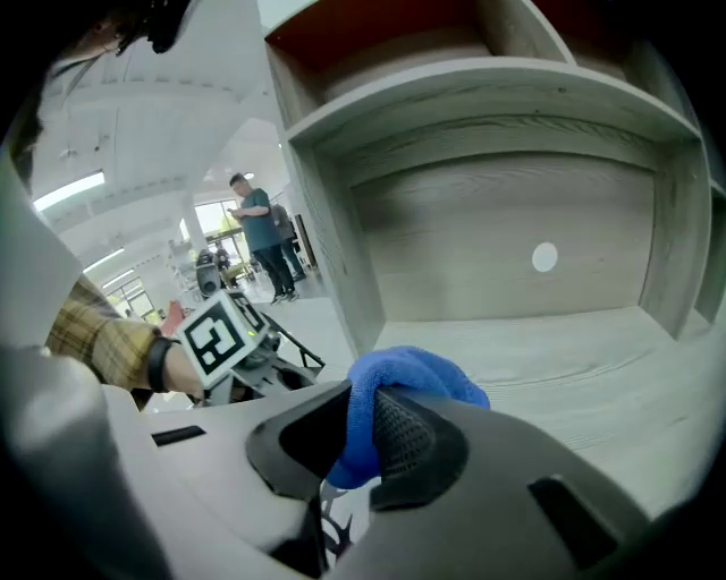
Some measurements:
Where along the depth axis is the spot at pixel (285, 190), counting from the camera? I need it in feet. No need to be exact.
Looks like 10 ft.

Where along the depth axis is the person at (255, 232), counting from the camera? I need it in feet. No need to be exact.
Looks like 6 ft.

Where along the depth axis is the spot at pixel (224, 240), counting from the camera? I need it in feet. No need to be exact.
Looks like 9 ft.

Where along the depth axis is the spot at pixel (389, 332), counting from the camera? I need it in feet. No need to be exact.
Looks like 1 ft.

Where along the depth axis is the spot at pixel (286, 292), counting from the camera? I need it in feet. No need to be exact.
Looks like 8 ft.

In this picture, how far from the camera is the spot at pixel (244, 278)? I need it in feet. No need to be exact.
I'd estimate 10 ft.

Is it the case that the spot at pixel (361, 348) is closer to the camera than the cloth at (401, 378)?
Nope.

